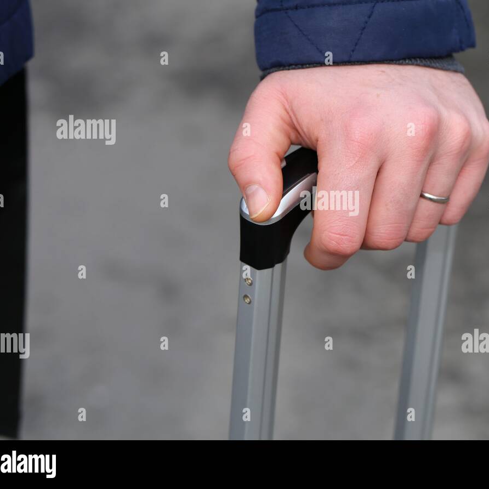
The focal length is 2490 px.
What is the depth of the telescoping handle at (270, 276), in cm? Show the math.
Endpoints: (285, 156), (235, 439)
Real span ≈ 11.5 cm
Apparent span = √((285 - 235)² + (439 - 156)²) = 287 px
Distance from the camera = focal length · real span / apparent span = 2490 · 11.5 / 287 = 99.8 cm
